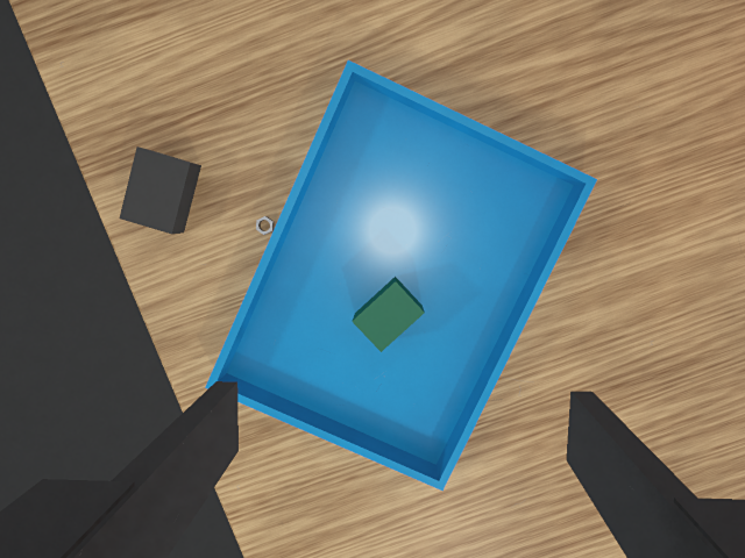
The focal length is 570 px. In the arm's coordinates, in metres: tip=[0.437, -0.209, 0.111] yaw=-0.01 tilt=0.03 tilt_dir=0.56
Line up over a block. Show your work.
Block: at (388, 314)
Going straight down, the gripper lands at: (396, 313)
Error right in the picture ≈ -0.005 m
Error up in the picture ≈ -0.001 m
Picture right, in the arm's axes = (cos(yaw), sin(yaw)) = (cos(-0.01), sin(-0.01)) = (1.000, -0.010)
Picture up, in the arm's axes = (-sin(yaw), cos(yaw)) = (0.010, 1.000)
Move = error right × picture right + error up × picture up = -0.005 × (1.000, -0.010) + (-0.001) × (0.010, 1.000) = (-0.005, -0.001) m
New position = tip + move = (0.437, -0.209) + (-0.005, -0.001) = (0.432, -0.210) m
Distance to move = √((-0.005)² + (-0.001)²) = 0.005 m
Lined up to begin with (within 0.02 m)? 0.005 < 0.02, so yes
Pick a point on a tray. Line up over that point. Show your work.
Tray: at (421, 230)
Going straight down, the gripper lands at: (396, 313)
Error right in the picture ≈ 0.014 m
Error up in the picture ≈ 0.045 m
Picture right, in the arm's axes = (cos(yaw), sin(yaw)) = (cos(-0.01), sin(-0.01)) = (1.000, -0.010)
Picture up, in the arm's axes = (-sin(yaw), cos(yaw)) = (0.010, 1.000)
Move = error right × picture right + error up × picture up = 0.014 × (1.000, -0.010) + 0.045 × (0.010, 1.000) = (0.014, 0.045) m
New position = tip + move = (0.437, -0.209) + (0.014, 0.045) = (0.451, -0.164) m
Distance to move = √(0.014² + 0.045²) = 0.047 m
Lined up to begin with (within 0.02 m)? 0.047 ≥ 0.02, so no
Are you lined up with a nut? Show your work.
Nut: at (259, 224)
Going straight down, the gripper lands at: (396, 313)
Error right in the picture ≈ -0.083 m
Error up in the picture ≈ 0.046 m
Picture right, in the arm's axes = (cos(yaw), sin(yaw)) = (cos(-0.01), sin(-0.01)) = (1.000, -0.010)
Picture up, in the arm's axes = (-sin(yaw), cos(yaw)) = (0.010, 1.000)
Move = error right × picture right + error up × picture up = -0.083 × (1.000, -0.010) + 0.046 × (0.010, 1.000) = (-0.083, 0.047) m
New position = tip + move = (0.437, -0.209) + (-0.083, 0.047) = (0.354, -0.162) m
Distance to move = √((-0.083)² + 0.047²) = 0.095 m
Lined up (within 0.02 m)? 0.095 ≥ 0.02, so no
